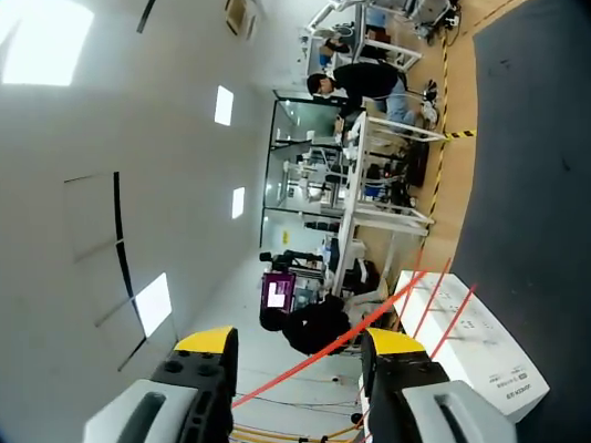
- The surface at x=174, y=220 farther than the surface at x=154, y=114 by?
- about 76 centimeters
- The surface at x=251, y=268 farther than the surface at x=154, y=367 by?
- about 318 centimeters
- The surface at x=155, y=309 farther than the surface at x=144, y=130 by?
- about 50 centimeters
- what is distance of the surface at x=237, y=161 to the camera
- about 424 centimeters
- Now find how far the surface at x=237, y=161 is from the surface at x=251, y=268.
- about 244 centimeters
